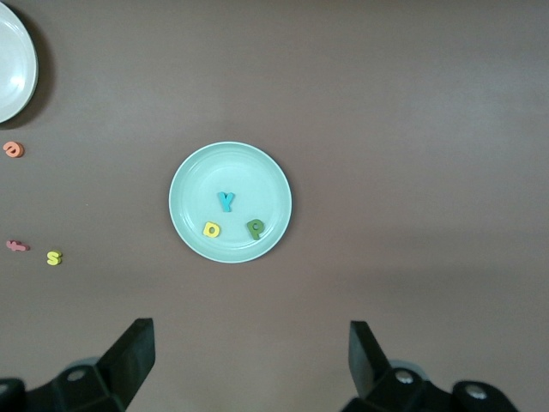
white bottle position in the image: not visible
distance camera to the surface at column 203, row 372: 61.5 cm
camera-to-green plate distance: 55.4 cm
